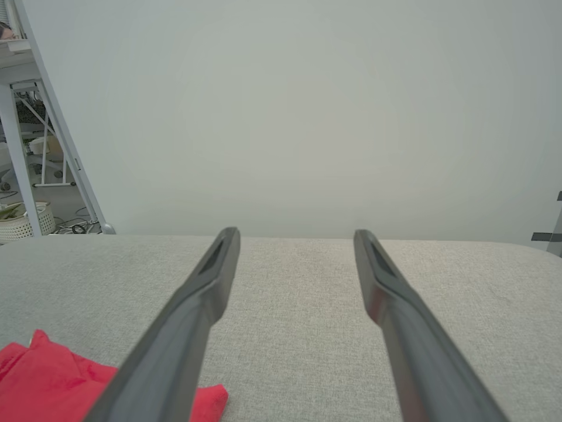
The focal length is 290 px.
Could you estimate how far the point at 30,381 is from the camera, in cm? The camera sees the point at 30,381 at a depth of 24.6 cm.
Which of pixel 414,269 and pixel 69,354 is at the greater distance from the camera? Between pixel 414,269 and pixel 69,354, the one lying at greater depth is pixel 414,269.
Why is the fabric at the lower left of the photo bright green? It is not green; it is red.
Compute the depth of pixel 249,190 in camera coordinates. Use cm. The picture puts pixel 249,190 at a depth of 70.8 cm.
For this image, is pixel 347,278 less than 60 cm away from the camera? yes
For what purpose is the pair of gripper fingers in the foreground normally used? Grasping and holding objects.
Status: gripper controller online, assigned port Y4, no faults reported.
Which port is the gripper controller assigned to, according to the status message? The gripper controller is assigned to port Y4.
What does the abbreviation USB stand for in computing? Universal Serial Bus.
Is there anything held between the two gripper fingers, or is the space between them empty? The space between the gripper fingers is empty.
